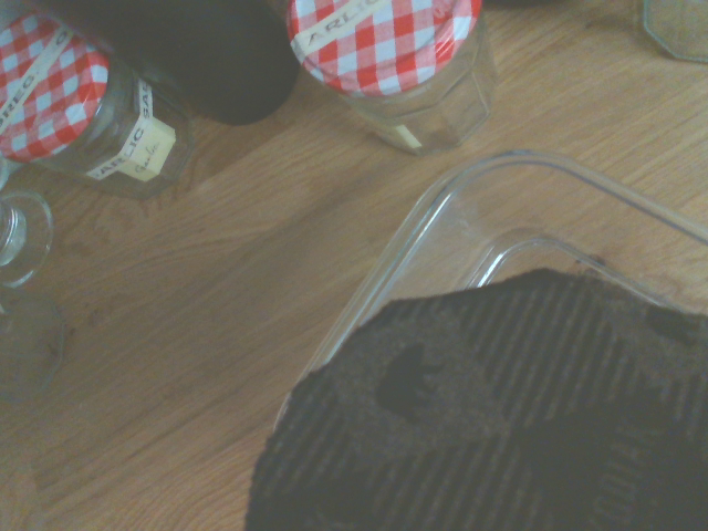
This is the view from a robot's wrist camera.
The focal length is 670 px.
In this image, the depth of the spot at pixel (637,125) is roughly 0.312 metres.
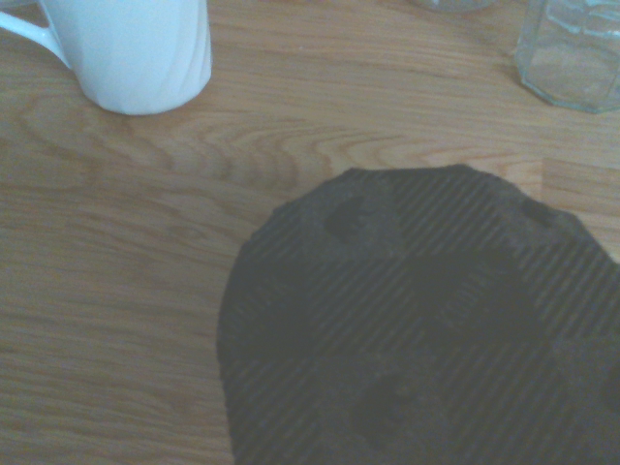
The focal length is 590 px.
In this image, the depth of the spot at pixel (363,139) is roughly 0.280 metres.
